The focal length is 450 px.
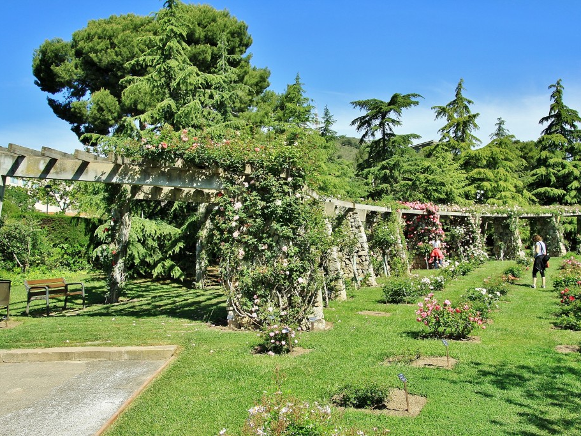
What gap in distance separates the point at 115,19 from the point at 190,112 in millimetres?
10476

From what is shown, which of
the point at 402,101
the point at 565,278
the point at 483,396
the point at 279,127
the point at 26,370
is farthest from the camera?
the point at 402,101

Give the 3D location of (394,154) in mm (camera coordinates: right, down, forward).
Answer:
(5162, -3130, 22305)

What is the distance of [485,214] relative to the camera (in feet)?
65.2

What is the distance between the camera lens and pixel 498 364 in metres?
5.25

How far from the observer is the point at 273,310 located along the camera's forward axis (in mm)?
6440

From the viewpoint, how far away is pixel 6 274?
1537 centimetres

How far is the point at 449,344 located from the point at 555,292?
6161 millimetres

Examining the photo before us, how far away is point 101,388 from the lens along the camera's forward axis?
494 centimetres

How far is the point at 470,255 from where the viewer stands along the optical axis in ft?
61.7

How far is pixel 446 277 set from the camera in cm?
1246

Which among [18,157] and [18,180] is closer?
[18,157]

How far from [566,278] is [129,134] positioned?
12368mm

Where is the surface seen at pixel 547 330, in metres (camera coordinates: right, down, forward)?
(4.00, 1.76, 6.92)

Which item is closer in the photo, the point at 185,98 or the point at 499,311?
the point at 499,311

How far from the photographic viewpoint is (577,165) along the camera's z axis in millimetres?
28158

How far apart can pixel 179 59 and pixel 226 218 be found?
7.95m

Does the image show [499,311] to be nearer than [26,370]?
No

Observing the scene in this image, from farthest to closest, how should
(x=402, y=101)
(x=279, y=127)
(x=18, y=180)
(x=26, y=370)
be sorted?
(x=18, y=180) > (x=402, y=101) > (x=279, y=127) > (x=26, y=370)

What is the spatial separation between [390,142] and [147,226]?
1270 centimetres

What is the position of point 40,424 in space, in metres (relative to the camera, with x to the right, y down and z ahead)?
(-2.19, 1.80, 4.03)

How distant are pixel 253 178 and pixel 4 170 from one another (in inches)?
163

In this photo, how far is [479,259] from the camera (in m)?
18.2
